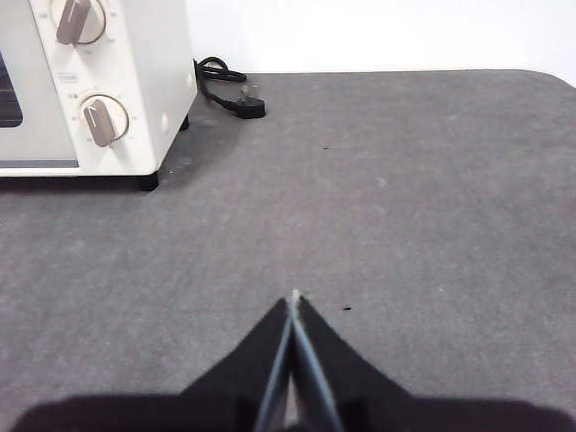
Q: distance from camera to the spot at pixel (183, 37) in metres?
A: 0.490m.
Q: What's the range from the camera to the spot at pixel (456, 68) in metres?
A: 0.719m.
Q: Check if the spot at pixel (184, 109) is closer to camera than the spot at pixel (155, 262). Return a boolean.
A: False
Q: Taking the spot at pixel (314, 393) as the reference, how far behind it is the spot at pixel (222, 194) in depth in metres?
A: 0.324m.
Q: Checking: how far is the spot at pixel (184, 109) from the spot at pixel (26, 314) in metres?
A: 0.273m.
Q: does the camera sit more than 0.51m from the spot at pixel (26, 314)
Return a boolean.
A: False
